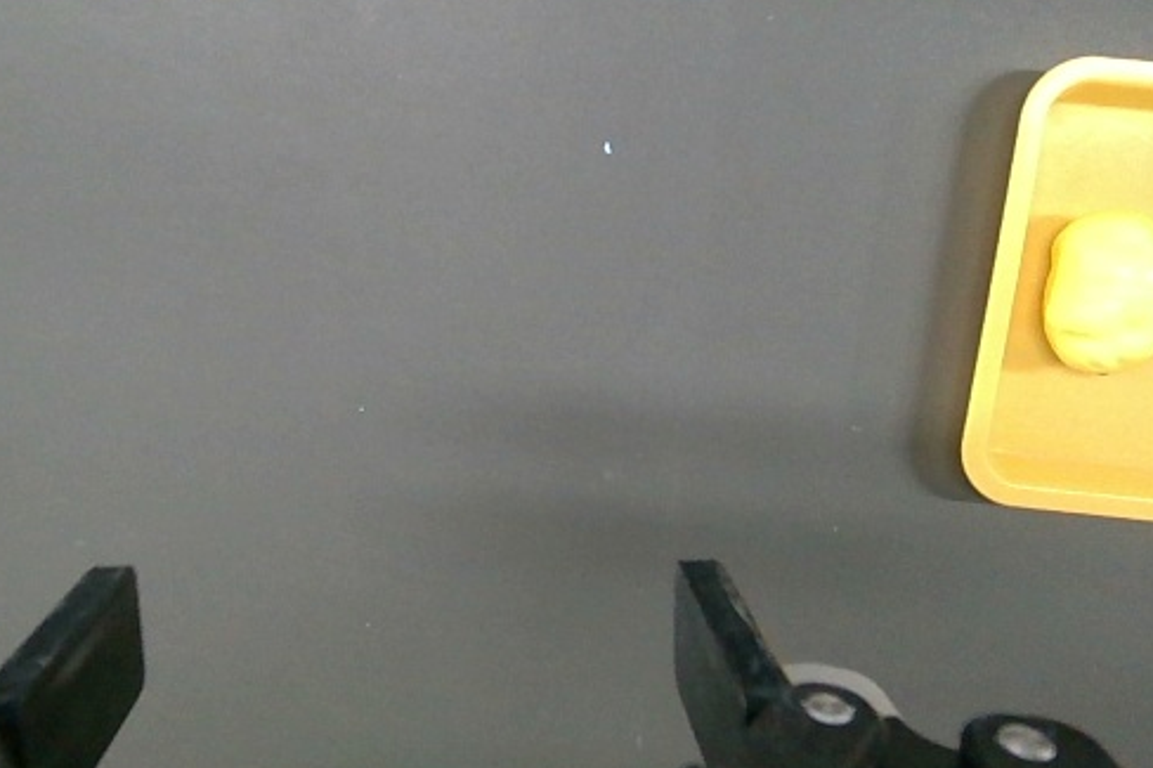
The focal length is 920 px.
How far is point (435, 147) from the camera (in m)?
0.552
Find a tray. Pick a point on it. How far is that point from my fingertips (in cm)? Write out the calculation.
Where the fingertips would meet: pixel (410, 623), depth ≈ 16.4 cm
Tray: pixel (1118, 131), depth ≈ 53.5 cm
Forward = object depth − fingertip depth = 53.5 − 16.4 = 37.1 cm
Right of the fingertips ≈ 39.4 cm
Down from the fingertips ≈ -14.8 cm
Total distance = √(forward² + right² + down²) = √(37.1² + 39.4² + (-14.8)²) = 56.1 cm
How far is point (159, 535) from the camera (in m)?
0.591
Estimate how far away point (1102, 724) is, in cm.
58.6
